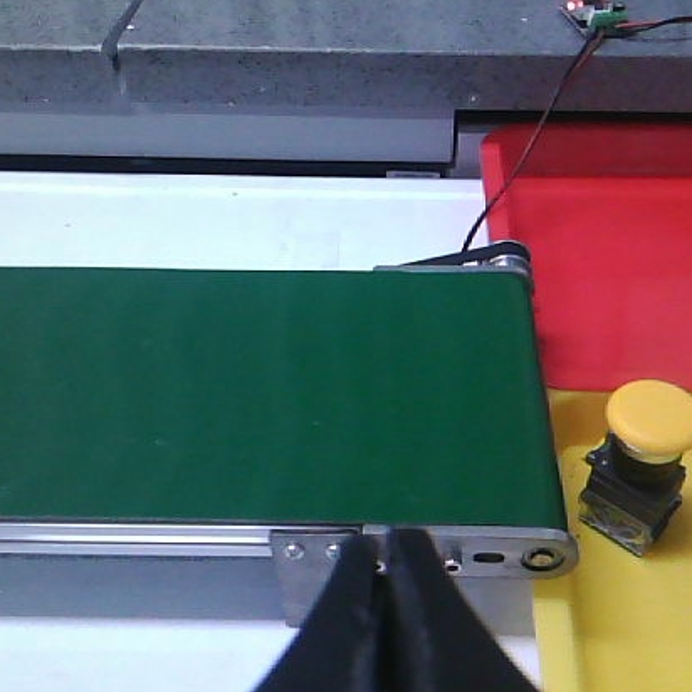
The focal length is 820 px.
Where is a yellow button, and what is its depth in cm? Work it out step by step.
Pixel: (652, 415)
Endpoints: (623, 387), (686, 450)
Span in pixels = √((686 - 623)² + (450 - 387)²) = 89 px
Physical span ≈ 3.6 cm
Depth = focal length × physical span / span in pixels = 820 × 3.6 / 89 = 33.2 cm
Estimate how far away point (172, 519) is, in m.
0.312
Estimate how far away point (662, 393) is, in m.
0.341
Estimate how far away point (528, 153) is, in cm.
56.8
